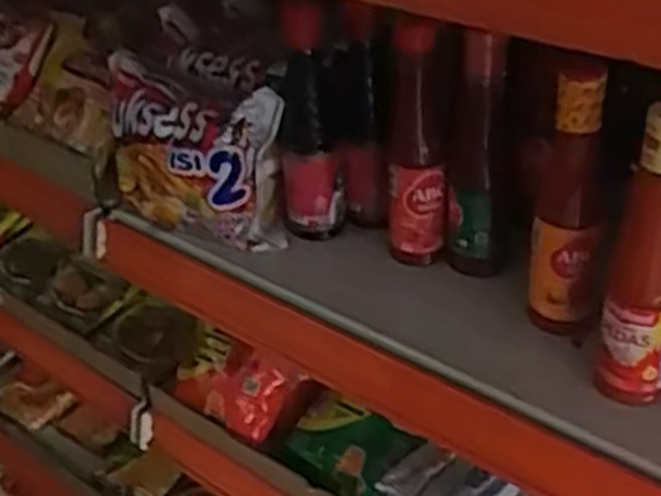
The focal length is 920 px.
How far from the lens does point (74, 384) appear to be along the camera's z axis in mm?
854

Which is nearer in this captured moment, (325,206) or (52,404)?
(325,206)

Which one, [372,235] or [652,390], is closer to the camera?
[652,390]

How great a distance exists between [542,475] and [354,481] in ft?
0.773

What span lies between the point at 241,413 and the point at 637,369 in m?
0.366

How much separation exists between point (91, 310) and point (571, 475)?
0.570 meters

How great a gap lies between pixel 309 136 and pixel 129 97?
0.133 meters

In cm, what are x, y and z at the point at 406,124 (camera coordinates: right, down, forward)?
(4.7, -7.6, 56.4)

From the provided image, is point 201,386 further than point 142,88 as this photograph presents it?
Yes

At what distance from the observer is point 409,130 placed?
56.3 centimetres

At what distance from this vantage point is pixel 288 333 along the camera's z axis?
0.571 meters

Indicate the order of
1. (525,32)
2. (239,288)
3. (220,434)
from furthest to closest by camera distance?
1. (220,434)
2. (239,288)
3. (525,32)

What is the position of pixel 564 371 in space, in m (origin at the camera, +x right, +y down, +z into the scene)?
(0.131, 0.069, 0.507)

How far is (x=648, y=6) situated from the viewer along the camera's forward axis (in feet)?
1.026

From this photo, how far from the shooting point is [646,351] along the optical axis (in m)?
0.461

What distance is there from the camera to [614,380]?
48.0 centimetres

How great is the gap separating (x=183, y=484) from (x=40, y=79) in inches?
18.99

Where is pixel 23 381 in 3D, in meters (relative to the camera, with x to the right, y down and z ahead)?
(-0.389, 0.170, 1.178)

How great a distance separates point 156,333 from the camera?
847 millimetres

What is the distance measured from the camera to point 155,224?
2.162 ft

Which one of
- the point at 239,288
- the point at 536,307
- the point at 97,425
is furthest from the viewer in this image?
the point at 97,425

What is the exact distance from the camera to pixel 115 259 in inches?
26.72

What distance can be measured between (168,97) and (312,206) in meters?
0.122
